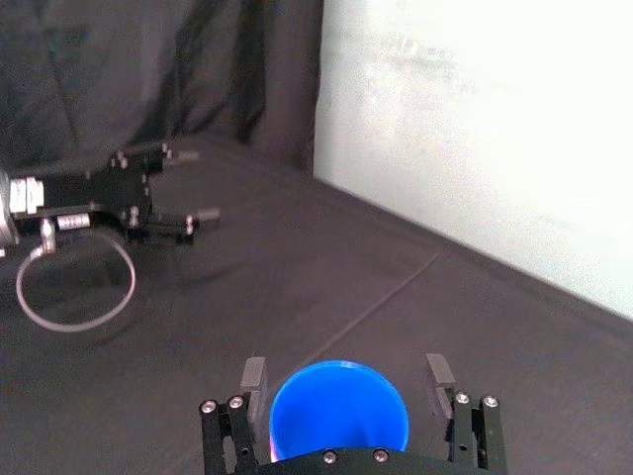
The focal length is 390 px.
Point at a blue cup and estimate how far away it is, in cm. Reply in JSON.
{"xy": [334, 405], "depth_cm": 22.7}
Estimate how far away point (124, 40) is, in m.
0.657
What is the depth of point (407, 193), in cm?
86.7
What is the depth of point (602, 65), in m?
0.539
